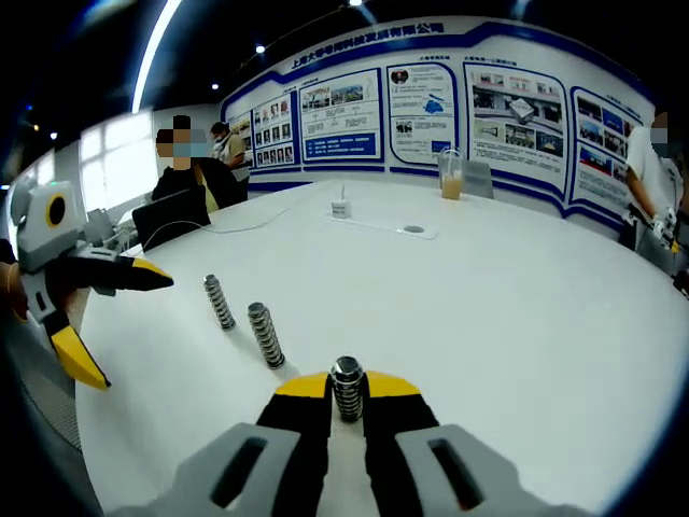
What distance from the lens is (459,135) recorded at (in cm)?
157.8

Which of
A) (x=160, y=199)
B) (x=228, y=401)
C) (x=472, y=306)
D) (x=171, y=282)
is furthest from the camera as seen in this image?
(x=160, y=199)

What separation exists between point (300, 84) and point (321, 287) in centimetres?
311.5

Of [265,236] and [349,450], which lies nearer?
[349,450]

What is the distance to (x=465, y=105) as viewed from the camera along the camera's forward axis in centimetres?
139.3

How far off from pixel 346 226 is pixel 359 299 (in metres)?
0.247

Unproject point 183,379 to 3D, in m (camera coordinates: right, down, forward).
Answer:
(-0.142, 0.097, 0.138)

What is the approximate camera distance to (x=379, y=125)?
197.1cm

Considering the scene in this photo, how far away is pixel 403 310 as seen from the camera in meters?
0.220

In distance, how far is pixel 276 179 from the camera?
10.705 feet

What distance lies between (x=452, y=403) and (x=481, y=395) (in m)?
0.025

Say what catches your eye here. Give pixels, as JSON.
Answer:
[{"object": "clear cup", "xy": [452, 173]}]

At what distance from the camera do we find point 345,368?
0.319 ft

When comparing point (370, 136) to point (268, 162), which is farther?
point (268, 162)

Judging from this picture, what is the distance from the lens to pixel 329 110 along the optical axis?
218.0cm

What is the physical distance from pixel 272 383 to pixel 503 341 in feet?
0.664

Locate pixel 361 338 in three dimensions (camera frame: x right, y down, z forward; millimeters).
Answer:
(11, 63, 190)

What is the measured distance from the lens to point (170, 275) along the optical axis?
30.5 cm
